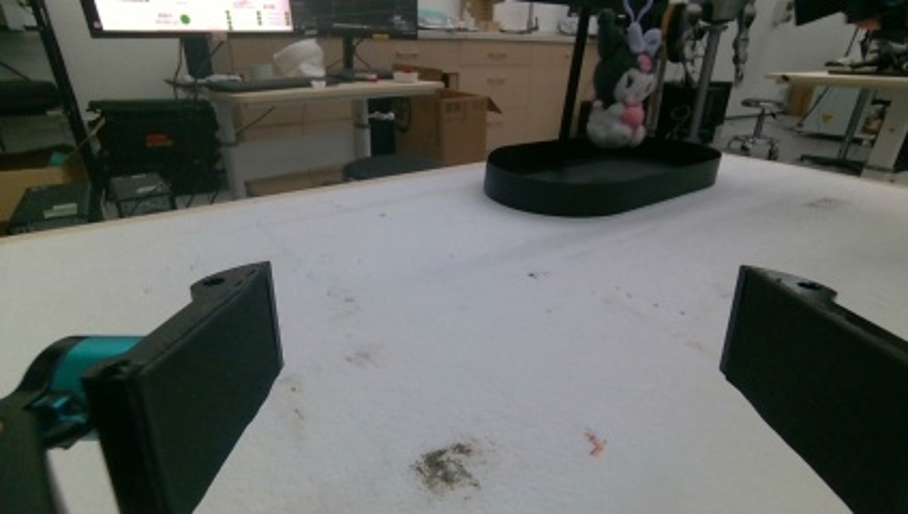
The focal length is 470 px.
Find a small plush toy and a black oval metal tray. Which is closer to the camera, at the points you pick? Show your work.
Small plush toy: pixel (628, 48), depth ≈ 48.1 cm
Black oval metal tray: pixel (553, 193), depth ≈ 39.4 cm
Comparison: 39.4 < 48.1
Closer to the camera: black oval metal tray
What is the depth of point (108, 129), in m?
2.108
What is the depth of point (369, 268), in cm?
30.3
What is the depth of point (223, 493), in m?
0.151
